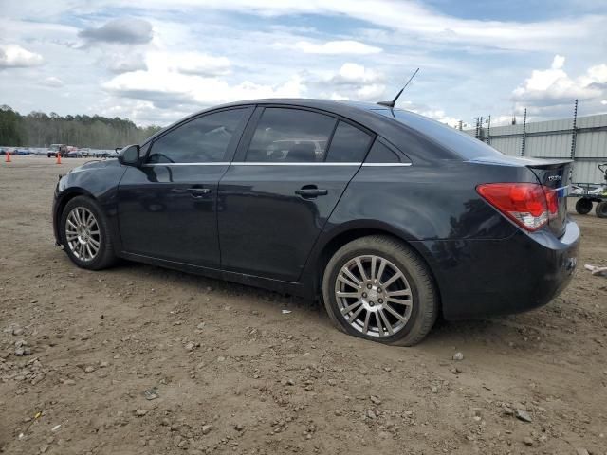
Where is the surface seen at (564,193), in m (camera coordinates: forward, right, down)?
(3.51, 1.77, -0.23)

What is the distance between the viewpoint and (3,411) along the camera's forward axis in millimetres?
2582

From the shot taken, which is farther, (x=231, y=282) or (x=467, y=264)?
(x=231, y=282)

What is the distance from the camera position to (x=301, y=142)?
3818 millimetres

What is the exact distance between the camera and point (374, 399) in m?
2.73

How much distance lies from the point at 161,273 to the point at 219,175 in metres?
1.44

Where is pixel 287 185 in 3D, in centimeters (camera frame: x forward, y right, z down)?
(370, -11, -30)

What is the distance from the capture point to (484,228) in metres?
3.05

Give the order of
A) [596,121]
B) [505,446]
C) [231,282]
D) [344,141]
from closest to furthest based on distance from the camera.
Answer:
[505,446], [344,141], [231,282], [596,121]

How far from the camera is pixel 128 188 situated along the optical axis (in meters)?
4.64

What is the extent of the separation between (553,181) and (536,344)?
1.12m

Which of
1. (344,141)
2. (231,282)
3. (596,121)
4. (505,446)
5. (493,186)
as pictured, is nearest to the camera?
(505,446)

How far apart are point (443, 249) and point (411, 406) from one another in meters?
0.96

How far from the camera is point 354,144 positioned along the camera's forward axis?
3.60 meters

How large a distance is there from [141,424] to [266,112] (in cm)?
247

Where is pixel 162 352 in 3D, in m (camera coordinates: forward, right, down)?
(3.27, -0.89, 0.79)

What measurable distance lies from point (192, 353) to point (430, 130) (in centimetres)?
222

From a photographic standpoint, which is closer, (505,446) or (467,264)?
(505,446)

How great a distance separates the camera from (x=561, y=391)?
290 cm

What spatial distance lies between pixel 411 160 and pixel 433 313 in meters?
0.99

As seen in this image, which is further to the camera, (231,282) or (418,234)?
(231,282)

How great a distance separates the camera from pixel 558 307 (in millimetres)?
4277

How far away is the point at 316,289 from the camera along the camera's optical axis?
3.70 metres
